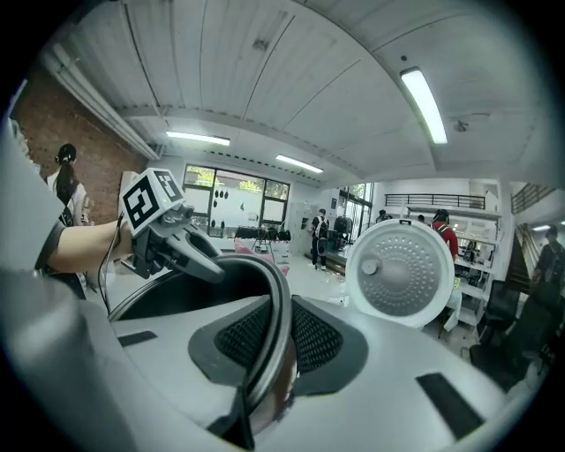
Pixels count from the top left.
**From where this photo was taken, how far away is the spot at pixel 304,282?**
That's 2634 mm.

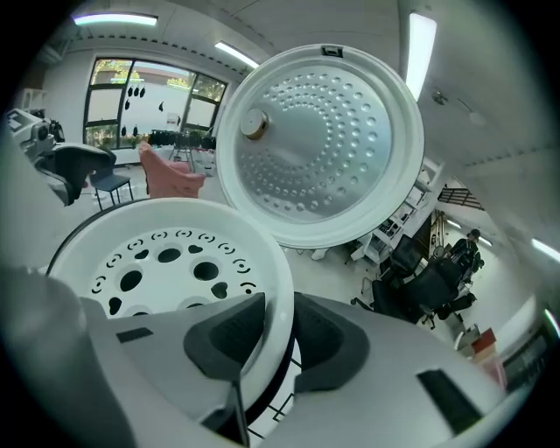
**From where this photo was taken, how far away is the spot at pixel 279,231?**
That's 168 mm.

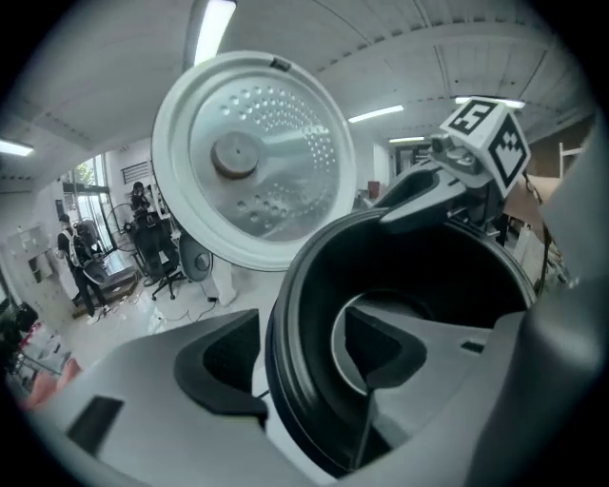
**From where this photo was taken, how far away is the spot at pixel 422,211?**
That's 114 mm.

